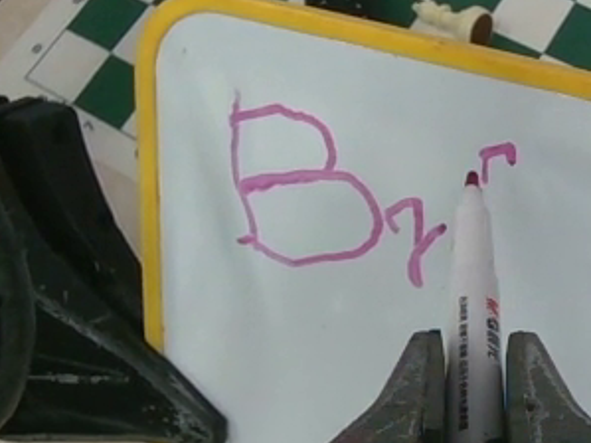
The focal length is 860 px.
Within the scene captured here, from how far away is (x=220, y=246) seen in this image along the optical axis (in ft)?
0.867

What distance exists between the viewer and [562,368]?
225mm

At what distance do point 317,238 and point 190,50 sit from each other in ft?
0.199

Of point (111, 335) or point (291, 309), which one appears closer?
point (291, 309)

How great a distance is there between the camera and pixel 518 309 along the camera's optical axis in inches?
8.86

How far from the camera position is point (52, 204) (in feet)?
0.990

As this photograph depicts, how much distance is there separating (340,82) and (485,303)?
100 mm

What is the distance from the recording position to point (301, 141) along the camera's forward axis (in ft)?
0.778

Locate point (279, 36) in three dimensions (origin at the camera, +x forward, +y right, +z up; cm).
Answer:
(22.8, -0.3, 4.8)

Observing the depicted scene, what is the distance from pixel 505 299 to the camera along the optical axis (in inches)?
8.89

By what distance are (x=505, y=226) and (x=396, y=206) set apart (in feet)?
0.100

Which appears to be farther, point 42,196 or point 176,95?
point 42,196

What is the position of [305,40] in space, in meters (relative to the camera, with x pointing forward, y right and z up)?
(0.225, 0.003, 0.046)

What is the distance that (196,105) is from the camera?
248mm

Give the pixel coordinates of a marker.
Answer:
(471, 271)

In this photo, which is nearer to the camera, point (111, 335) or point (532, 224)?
point (532, 224)

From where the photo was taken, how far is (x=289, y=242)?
0.253 meters

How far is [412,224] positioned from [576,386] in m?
0.064
